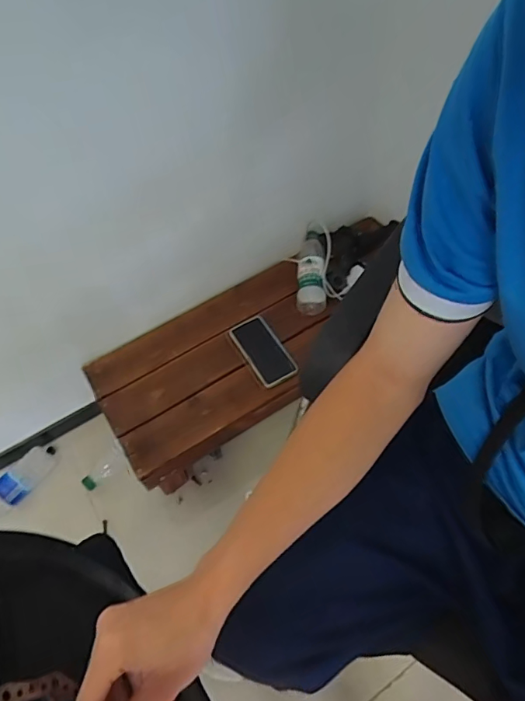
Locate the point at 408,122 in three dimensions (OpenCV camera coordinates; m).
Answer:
(0.301, -0.469, 0.983)

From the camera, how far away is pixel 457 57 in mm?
922

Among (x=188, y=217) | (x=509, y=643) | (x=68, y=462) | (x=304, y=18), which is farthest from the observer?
(x=68, y=462)

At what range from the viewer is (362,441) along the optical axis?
40.6cm

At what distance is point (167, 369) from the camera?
100.4 centimetres

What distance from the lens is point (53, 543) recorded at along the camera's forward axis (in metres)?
0.47

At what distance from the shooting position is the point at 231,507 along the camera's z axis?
42.06 inches

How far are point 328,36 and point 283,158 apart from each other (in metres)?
0.20

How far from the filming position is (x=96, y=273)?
85.4cm

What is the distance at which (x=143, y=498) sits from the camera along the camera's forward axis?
1.04 m

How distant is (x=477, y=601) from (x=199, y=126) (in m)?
0.64

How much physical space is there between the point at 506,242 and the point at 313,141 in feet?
2.15

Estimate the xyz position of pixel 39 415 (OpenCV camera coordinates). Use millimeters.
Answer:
(-496, 145, 1066)

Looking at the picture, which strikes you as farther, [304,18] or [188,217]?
[188,217]

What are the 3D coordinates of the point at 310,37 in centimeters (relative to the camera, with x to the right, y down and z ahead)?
(6.6, -42.9, 65.7)

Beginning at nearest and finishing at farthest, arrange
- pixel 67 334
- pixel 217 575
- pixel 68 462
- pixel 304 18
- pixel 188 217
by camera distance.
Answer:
pixel 217 575 → pixel 304 18 → pixel 188 217 → pixel 67 334 → pixel 68 462

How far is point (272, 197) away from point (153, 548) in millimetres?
760

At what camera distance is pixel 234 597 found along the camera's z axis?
0.37 m

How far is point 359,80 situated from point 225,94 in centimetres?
31.1

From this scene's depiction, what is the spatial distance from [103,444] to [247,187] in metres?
0.67

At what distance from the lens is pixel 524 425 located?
436 millimetres

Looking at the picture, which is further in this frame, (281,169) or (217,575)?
(281,169)
